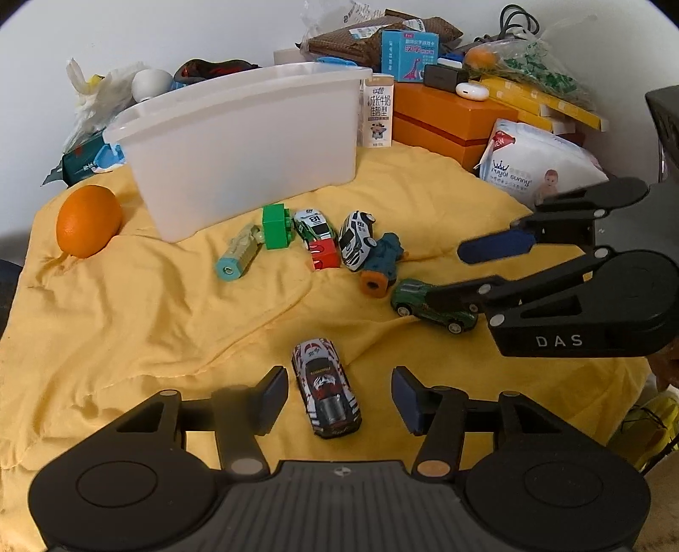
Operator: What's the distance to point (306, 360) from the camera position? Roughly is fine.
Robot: 0.19 meters
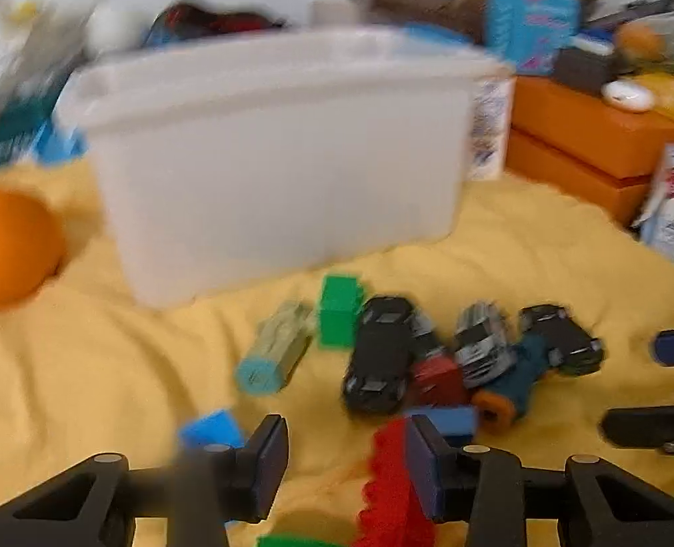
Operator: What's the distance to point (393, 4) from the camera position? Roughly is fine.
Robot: 0.56 meters
